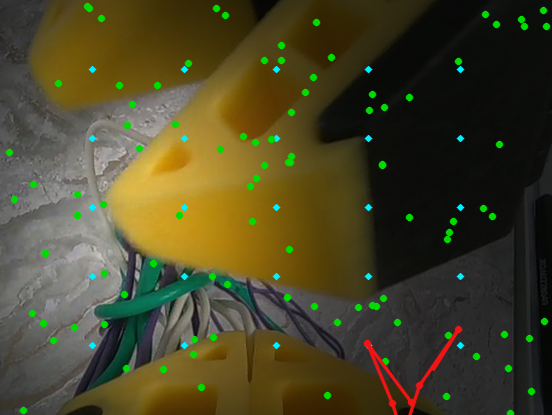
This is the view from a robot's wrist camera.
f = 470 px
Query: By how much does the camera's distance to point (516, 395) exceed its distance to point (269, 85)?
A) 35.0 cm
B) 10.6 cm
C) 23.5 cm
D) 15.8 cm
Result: C
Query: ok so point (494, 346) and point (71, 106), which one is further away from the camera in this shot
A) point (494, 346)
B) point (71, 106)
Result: A
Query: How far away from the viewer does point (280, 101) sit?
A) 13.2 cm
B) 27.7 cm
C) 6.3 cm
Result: C
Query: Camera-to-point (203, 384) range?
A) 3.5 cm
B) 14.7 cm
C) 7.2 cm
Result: C
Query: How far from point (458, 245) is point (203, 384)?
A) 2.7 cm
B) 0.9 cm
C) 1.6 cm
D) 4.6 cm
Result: D
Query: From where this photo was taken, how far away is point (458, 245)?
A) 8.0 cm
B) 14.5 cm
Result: A
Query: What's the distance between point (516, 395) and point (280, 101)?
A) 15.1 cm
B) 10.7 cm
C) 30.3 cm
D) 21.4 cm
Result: C
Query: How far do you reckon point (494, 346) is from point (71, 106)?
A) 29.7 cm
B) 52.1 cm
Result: A
